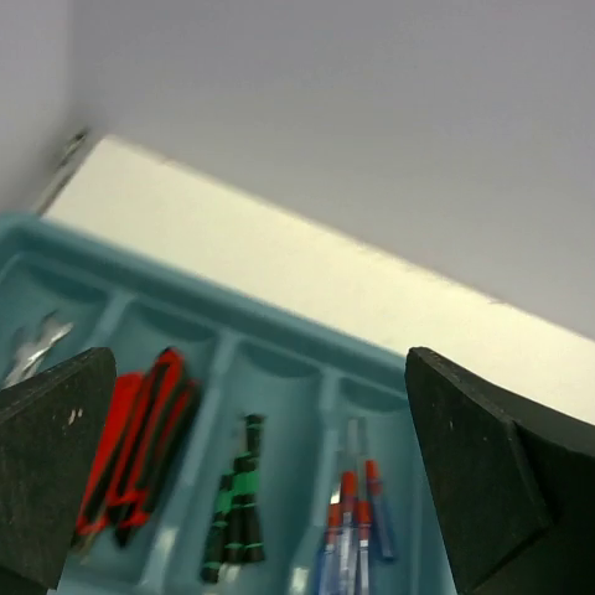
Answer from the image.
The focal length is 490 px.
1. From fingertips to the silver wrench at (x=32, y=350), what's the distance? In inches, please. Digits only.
15.9
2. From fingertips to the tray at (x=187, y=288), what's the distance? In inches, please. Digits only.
13.8
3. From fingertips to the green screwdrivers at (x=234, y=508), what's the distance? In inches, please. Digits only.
13.9
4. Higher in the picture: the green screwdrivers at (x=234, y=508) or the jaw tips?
the jaw tips
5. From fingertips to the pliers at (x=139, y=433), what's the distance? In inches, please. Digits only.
12.7
